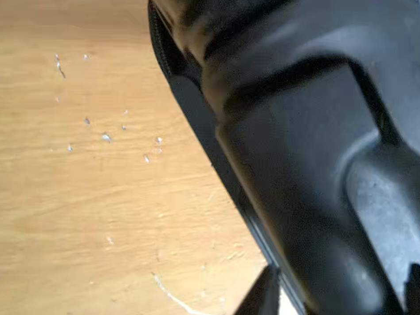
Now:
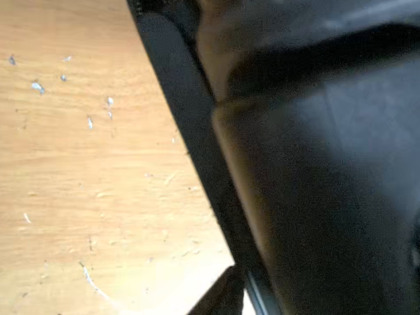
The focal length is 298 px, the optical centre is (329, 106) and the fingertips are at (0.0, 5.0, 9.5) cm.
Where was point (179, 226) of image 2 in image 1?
[223, 234]
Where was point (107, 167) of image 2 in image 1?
[163, 192]
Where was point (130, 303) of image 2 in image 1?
[193, 303]
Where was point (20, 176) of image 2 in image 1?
[102, 208]
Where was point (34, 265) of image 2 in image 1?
[119, 277]
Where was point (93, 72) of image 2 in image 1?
[144, 120]
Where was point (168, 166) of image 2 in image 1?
[209, 185]
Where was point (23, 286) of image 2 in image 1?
[113, 294]
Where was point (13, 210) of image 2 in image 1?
[100, 235]
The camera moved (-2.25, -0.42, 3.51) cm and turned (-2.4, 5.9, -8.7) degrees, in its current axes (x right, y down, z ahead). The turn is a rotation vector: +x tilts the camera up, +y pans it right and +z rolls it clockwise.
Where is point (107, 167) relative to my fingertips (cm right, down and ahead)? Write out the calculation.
In image 1: (163, 192)
Lens distortion: small, but non-square pixels can throw off triangulation
Depth by eye ≈ 19.3 cm
Right of the camera ≈ -14.5 cm
Down from the camera ≈ 3.7 cm
Offset = (right, down, depth) - fingertips = (-14.5, 3.7, 19.3) - (0.0, 5.0, 9.5) = (-14.5, -1.3, 9.8) cm
Between the fingers? no
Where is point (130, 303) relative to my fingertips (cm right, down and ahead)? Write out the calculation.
In image 1: (193, 303)
Lens distortion: small, but non-square pixels can throw off triangulation
Depth by eye ≈ 20.0 cm
Right of the camera ≈ -13.4 cm
Down from the camera ≈ 12.4 cm
Offset = (right, down, depth) - fingertips = (-13.4, 12.4, 20.0) - (0.0, 5.0, 9.5) = (-13.4, 7.4, 10.5) cm
Between the fingers? no
